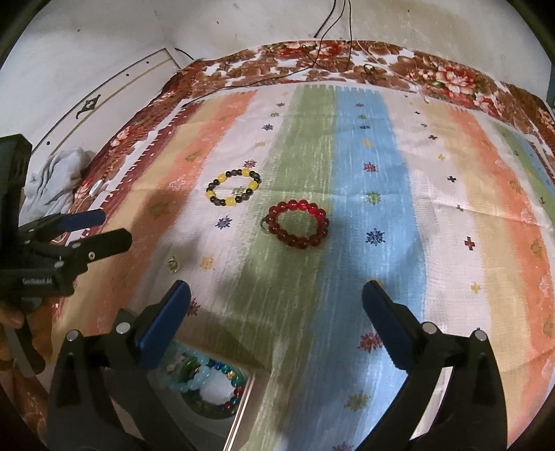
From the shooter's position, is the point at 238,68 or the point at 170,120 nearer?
the point at 170,120

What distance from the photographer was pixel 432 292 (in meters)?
0.17

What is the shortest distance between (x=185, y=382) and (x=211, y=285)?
4.57 inches

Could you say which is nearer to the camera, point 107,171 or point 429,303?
point 429,303

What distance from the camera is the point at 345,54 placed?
1.974 feet

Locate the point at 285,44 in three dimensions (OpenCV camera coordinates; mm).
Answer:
(38, -809, 704)

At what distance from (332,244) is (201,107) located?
1.865 feet

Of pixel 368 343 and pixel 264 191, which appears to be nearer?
pixel 368 343

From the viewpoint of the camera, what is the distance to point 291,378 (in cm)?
15.9

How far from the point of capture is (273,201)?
285 millimetres

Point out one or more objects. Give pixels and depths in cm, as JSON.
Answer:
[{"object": "cloth", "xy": [434, 208], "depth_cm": 22.8}]

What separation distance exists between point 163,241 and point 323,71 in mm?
683

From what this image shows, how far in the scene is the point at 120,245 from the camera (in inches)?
4.96

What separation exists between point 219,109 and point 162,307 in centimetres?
56.0

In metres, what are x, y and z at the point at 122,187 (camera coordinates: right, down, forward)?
(-0.354, -0.084, 0.389)

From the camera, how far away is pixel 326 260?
0.734ft

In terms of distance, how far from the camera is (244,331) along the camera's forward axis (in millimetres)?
194

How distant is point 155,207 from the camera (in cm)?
32.1
